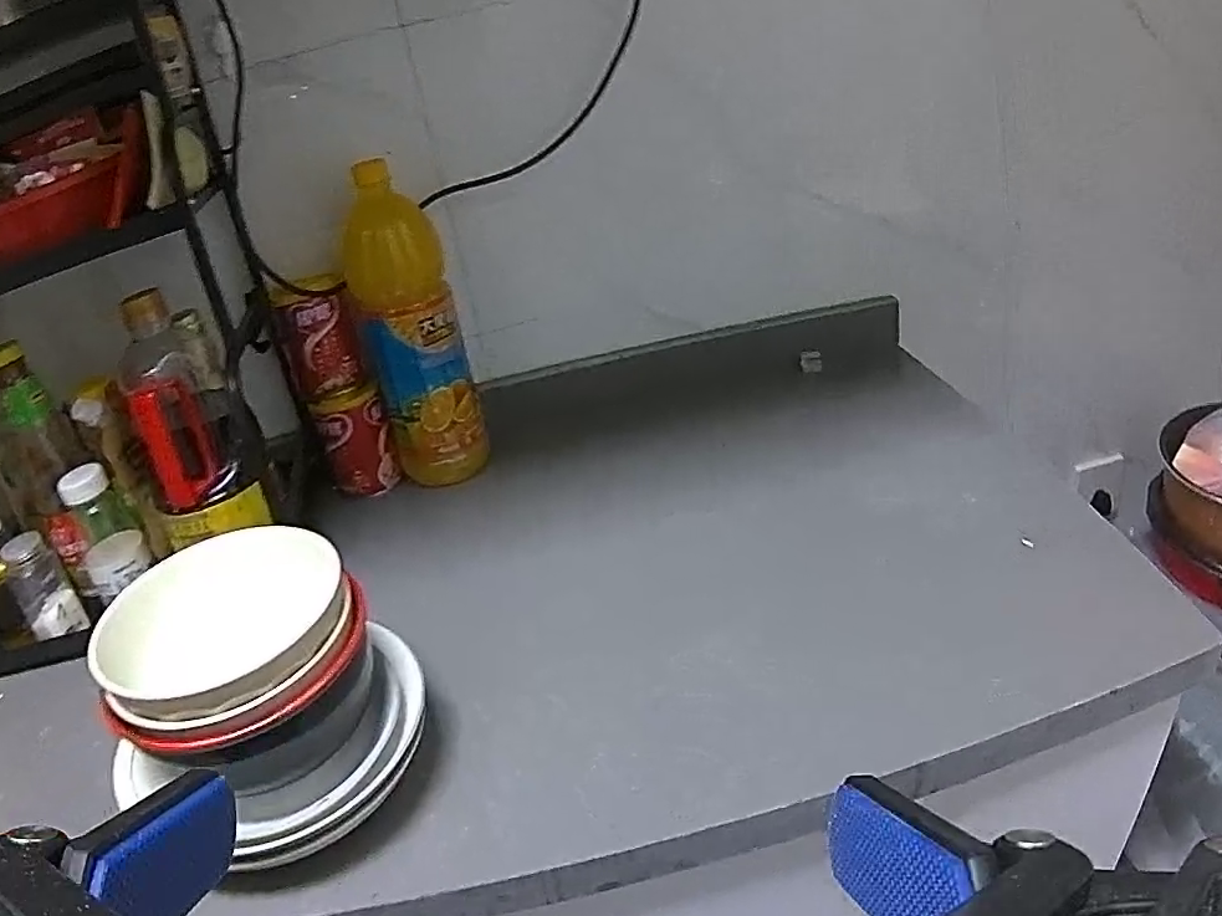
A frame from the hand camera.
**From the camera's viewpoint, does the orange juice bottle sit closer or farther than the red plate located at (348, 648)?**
farther

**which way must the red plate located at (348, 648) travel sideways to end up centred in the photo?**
right

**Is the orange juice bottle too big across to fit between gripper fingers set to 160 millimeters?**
no

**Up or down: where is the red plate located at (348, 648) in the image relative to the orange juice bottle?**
down

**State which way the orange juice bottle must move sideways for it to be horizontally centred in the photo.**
right

